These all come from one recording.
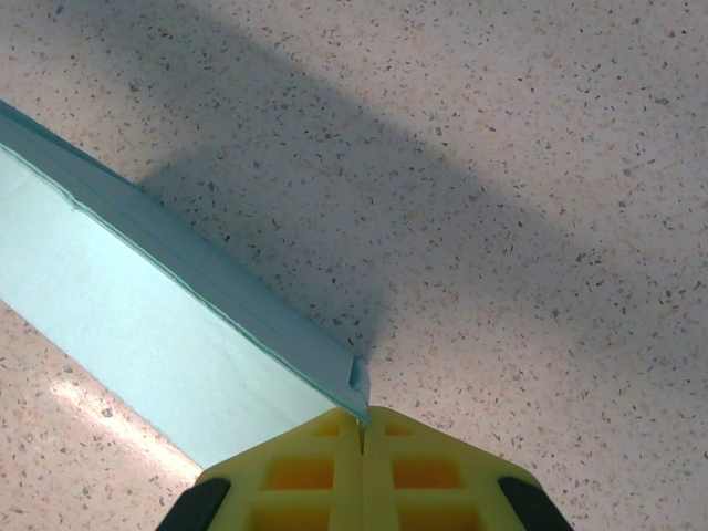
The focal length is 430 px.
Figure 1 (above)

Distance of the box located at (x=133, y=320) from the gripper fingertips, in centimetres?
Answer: 7.2
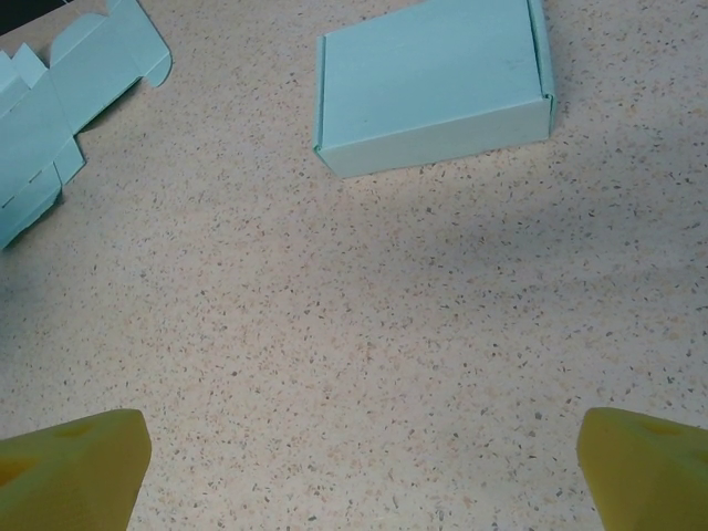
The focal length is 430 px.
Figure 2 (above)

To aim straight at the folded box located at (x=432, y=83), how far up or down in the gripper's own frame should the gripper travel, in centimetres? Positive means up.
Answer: 5.7
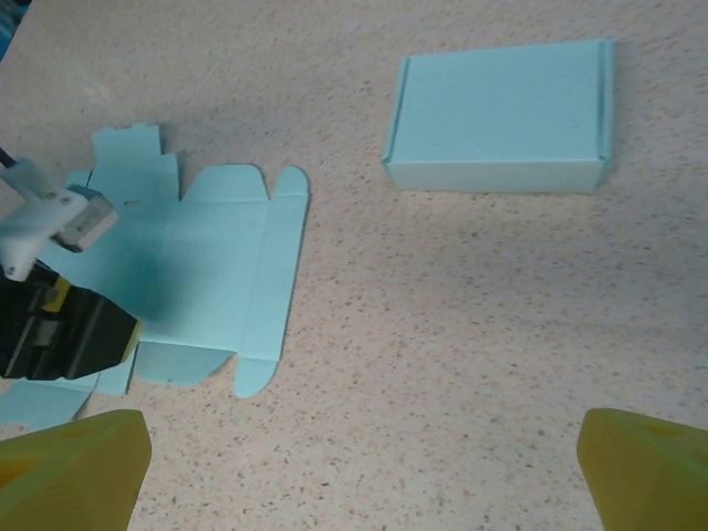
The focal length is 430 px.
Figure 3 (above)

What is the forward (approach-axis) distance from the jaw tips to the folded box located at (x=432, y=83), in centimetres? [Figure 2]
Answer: 23.2
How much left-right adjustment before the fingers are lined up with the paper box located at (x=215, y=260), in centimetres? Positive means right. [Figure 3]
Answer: -13.0
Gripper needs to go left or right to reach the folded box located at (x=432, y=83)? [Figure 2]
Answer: right
